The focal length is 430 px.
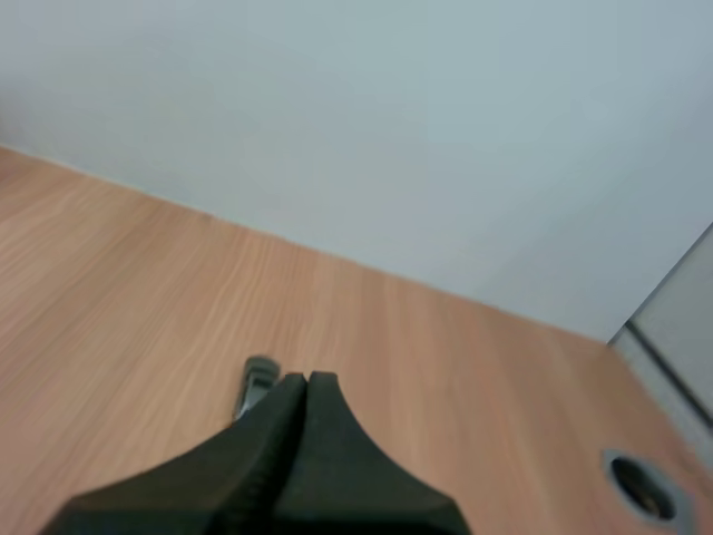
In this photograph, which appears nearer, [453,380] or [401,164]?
[453,380]

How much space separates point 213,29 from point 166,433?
34.5 cm

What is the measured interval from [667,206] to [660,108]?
11.5 cm

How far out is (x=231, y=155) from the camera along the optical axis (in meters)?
0.453

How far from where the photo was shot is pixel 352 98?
0.421m

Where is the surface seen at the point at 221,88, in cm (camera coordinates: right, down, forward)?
(-13.5, -17.9, 41.8)

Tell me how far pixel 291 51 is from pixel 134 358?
29.9 cm

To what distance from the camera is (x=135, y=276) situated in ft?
1.199

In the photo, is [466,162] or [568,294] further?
[568,294]

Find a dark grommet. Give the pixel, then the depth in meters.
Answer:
[640,483], 0.378 meters

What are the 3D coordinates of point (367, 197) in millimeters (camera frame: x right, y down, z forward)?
(9, -82, 476)

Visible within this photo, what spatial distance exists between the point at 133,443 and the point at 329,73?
346mm

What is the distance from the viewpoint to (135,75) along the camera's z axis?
0.413m

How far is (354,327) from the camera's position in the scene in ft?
1.367

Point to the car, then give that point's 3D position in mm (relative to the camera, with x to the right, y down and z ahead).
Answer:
(255,385), at (-70, 76, 290)

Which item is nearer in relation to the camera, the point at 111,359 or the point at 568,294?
the point at 111,359

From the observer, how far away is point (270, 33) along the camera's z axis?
1.285ft

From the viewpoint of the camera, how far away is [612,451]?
0.398 metres

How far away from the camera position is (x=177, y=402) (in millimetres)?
283
